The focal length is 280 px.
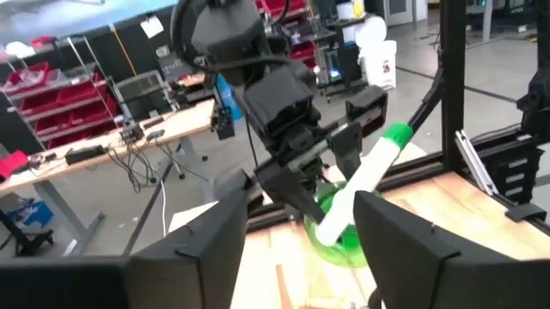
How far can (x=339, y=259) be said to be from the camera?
243 mm

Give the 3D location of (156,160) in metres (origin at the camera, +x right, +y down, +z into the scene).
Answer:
(-1.506, 0.038, 3.474)

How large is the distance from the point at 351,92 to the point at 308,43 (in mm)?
1123

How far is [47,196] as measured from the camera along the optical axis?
89.92 inches

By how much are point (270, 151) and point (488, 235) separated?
1.591 feet

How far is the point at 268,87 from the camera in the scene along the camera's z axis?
0.707ft

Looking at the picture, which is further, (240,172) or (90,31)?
(90,31)

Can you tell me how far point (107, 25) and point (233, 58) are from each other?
561.8 centimetres

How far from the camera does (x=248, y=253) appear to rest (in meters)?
0.63

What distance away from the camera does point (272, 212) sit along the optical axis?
714mm

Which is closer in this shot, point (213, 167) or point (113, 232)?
point (113, 232)

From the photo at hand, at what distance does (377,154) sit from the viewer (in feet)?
0.57

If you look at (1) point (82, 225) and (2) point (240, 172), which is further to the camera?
(1) point (82, 225)

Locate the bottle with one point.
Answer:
(354,188)

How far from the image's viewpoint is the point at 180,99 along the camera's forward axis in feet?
8.01

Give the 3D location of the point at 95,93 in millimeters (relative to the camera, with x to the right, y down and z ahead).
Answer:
(-2940, -1023, 4473)

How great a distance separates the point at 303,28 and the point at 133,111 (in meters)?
2.92

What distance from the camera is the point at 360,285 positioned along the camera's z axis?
0.48 metres
